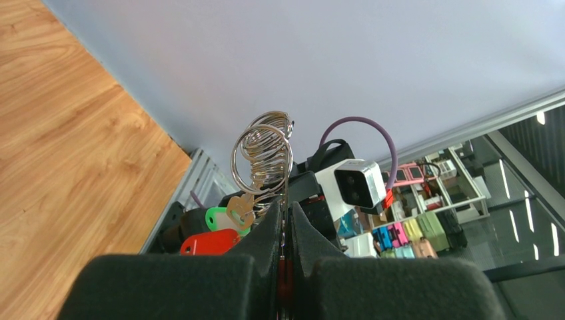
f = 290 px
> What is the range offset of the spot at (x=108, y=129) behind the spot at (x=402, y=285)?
58.0cm.
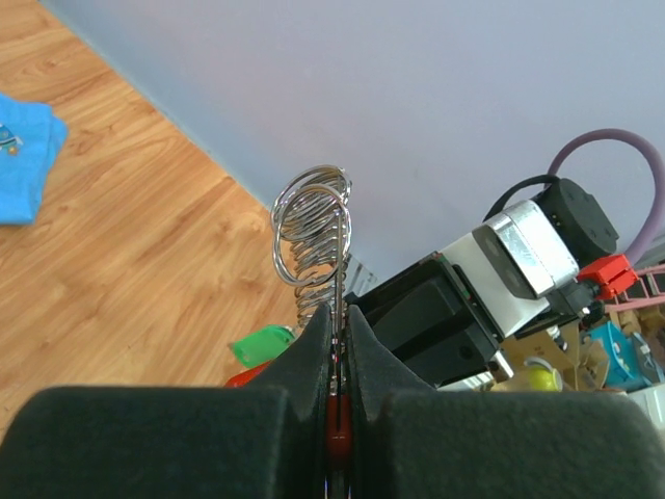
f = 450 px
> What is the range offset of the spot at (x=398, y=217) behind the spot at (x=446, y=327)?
58.5cm.
